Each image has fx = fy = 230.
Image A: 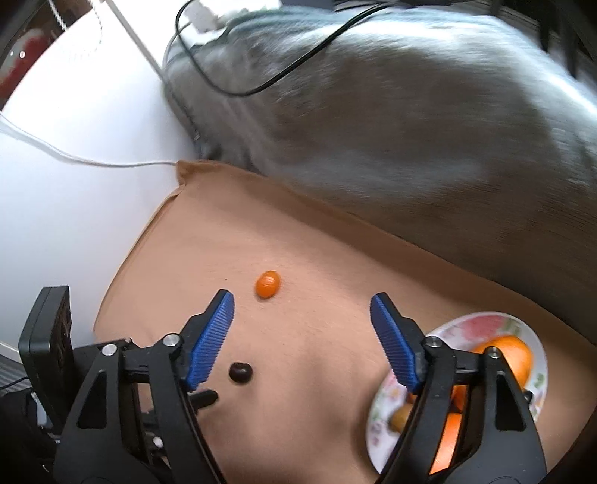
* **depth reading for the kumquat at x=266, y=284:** 22.4 cm
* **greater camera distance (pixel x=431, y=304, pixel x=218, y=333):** pixel x=431, y=304
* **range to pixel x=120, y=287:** 31.6 cm
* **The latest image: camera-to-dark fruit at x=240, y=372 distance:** 19.2 cm
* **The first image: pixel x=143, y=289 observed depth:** 29.7 cm
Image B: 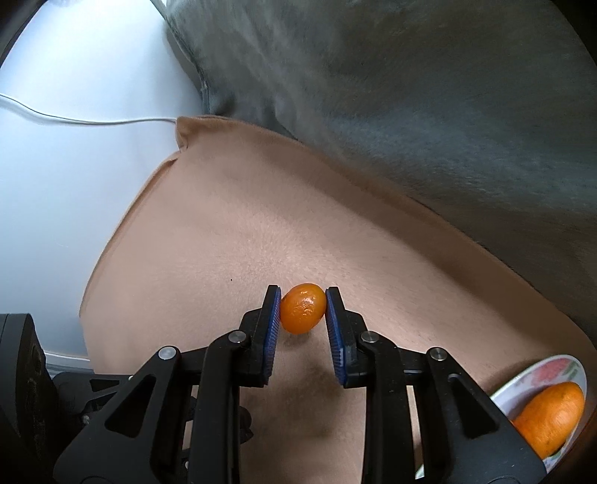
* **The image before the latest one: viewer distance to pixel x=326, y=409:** 16.4 cm
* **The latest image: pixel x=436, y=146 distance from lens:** 8.9 cm
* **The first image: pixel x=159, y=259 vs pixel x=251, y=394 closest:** pixel x=251, y=394
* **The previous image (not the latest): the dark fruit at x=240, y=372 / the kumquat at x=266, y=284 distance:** 9.5 cm
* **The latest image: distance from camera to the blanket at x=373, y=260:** 16.2 cm
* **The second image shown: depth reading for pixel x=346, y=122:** 12.2 cm
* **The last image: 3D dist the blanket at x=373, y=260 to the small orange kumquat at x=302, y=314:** 7.0 cm
